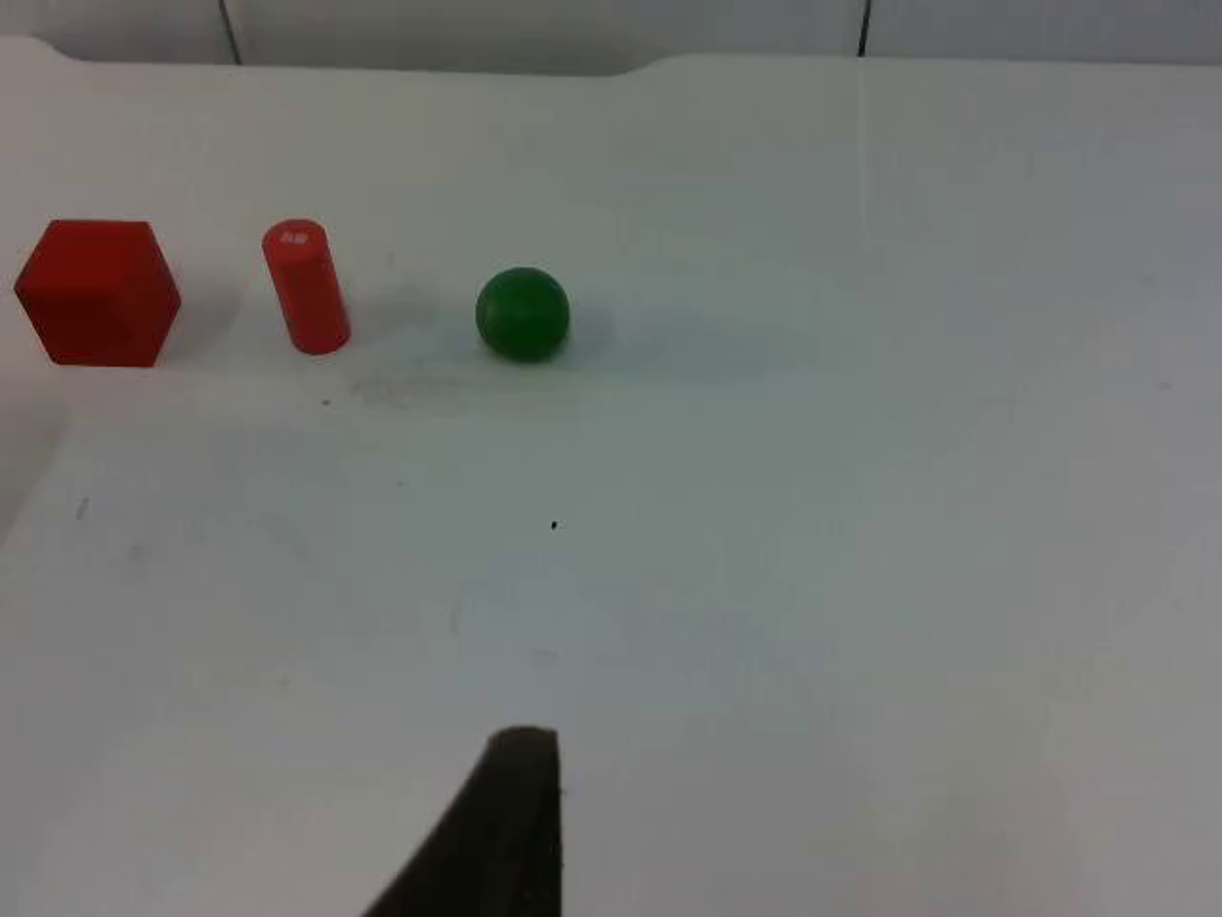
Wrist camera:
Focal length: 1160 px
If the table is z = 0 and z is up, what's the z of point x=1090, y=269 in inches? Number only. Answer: 0.0
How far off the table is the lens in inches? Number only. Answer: 15.2
